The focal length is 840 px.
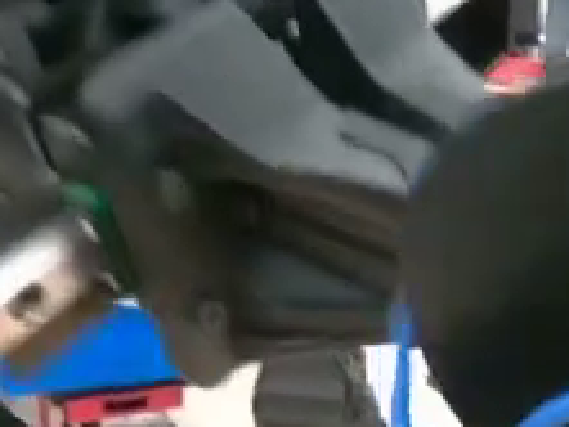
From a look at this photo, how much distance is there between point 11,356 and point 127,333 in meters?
1.826

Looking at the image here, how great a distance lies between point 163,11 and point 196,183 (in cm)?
2.8

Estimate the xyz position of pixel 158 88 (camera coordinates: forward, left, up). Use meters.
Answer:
(0.113, 0.016, 0.016)

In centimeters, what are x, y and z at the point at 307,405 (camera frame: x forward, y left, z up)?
(56.0, -1.6, -13.2)

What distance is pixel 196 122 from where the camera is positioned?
4.43 inches

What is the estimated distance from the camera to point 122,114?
113 millimetres

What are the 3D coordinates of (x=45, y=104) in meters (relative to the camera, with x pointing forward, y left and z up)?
(0.129, 0.036, 0.016)

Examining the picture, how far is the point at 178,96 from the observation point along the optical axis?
11.3 cm

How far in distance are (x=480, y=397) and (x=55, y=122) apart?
0.072 meters

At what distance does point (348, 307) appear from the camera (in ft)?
0.407

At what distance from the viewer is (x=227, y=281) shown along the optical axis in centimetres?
12.8

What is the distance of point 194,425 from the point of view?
7.333 ft

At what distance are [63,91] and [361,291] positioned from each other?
5.3 centimetres

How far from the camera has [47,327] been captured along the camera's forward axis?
0.429 ft

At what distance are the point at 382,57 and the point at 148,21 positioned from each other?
35 mm

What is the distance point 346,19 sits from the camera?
126 mm

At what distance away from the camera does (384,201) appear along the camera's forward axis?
10.9cm
